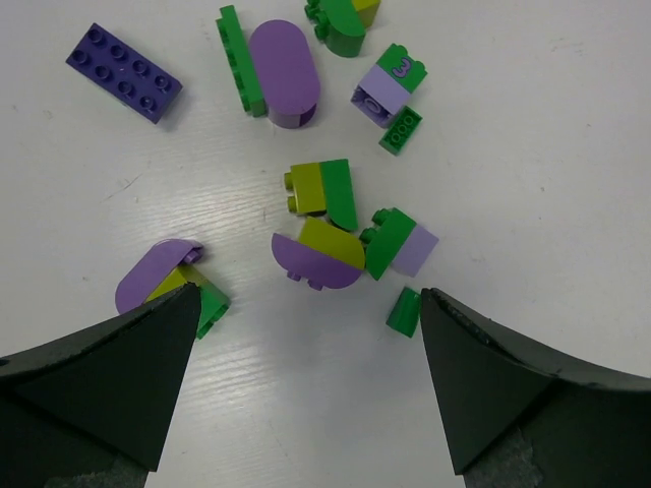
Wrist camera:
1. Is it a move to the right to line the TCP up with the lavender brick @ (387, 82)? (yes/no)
yes
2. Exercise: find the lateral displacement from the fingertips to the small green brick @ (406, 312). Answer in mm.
64 mm right
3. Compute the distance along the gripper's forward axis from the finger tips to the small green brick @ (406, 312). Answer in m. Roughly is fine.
0.06 m
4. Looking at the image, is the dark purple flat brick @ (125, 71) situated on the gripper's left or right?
left
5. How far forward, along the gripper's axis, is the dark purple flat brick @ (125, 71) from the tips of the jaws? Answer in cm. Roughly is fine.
16 cm
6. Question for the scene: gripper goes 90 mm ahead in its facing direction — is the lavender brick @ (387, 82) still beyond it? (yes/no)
yes
